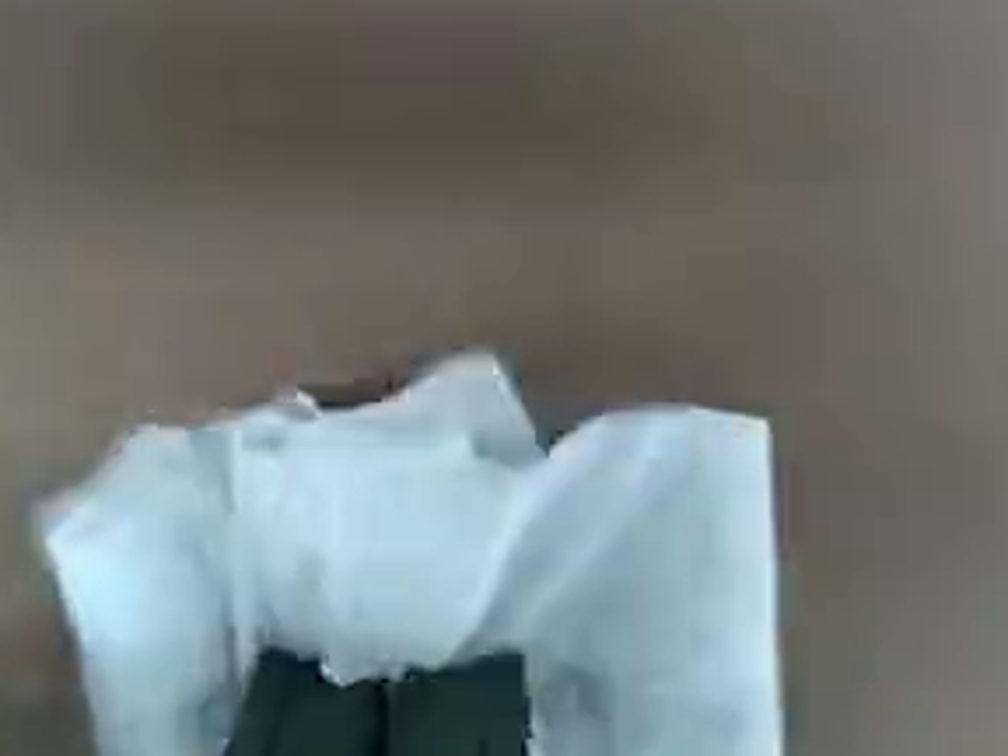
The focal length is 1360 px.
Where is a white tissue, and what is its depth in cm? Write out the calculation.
Pixel: (659, 624)
Opposite edges: (48, 554), (775, 665)
Apparent span = sqrt((775 - 48)^2 + (665 - 554)^2) = 735 px
Real span ≈ 8.8 cm
Distance = focal length * real span / apparent span = 1360 * 8.8 / 735 = 16.3 cm
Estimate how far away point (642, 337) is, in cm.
15.5
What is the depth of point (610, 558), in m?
0.16
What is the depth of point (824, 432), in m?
0.16
